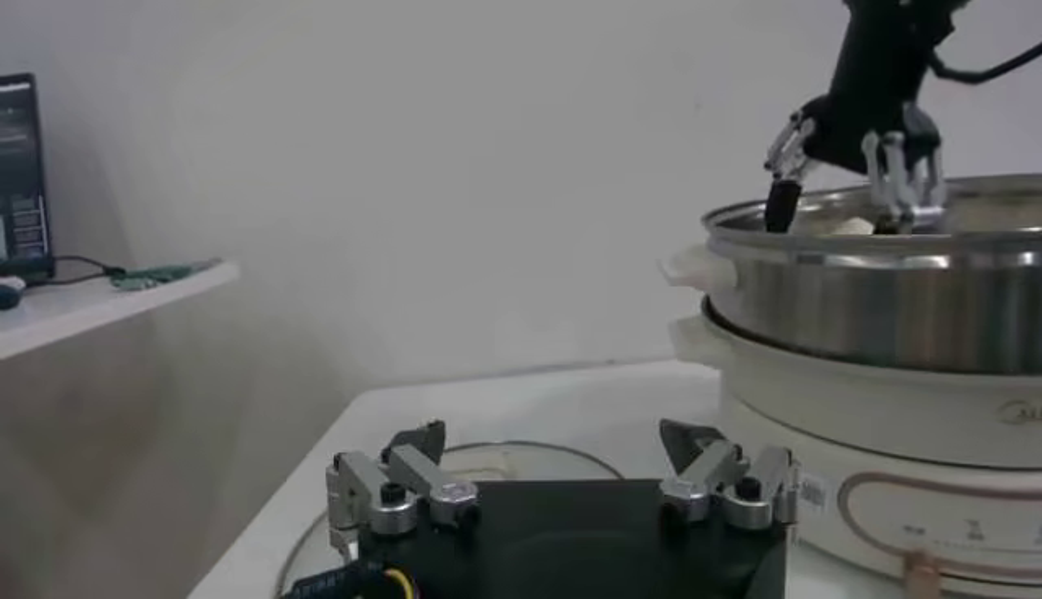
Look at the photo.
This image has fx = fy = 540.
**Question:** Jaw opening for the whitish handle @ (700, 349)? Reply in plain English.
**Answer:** The real-world width of the whitish handle @ (700, 349) is close to 3.1 centimetres.

